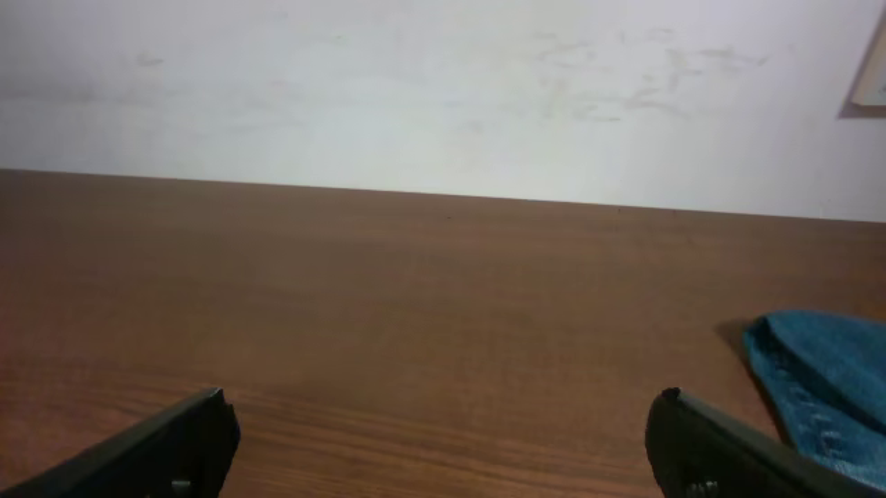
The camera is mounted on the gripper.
<question>How far is it from the fingertips to the garment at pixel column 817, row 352? Report lengths in inches.</question>
<answer>about 13.7 inches</answer>
